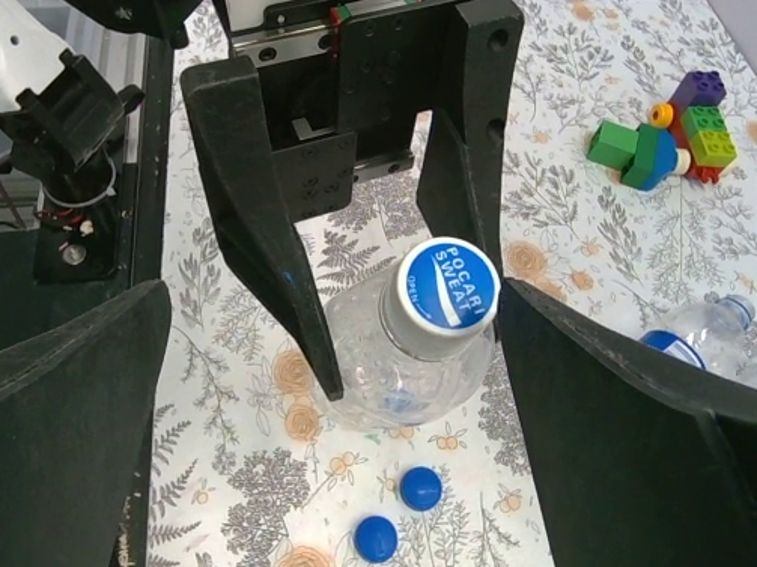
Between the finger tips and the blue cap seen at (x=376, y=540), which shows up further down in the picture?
The blue cap seen at (x=376, y=540)

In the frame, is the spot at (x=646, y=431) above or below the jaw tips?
Below

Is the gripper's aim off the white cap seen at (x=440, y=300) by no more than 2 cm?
No

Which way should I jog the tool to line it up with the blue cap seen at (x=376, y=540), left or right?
Right

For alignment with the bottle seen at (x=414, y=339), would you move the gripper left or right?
Right

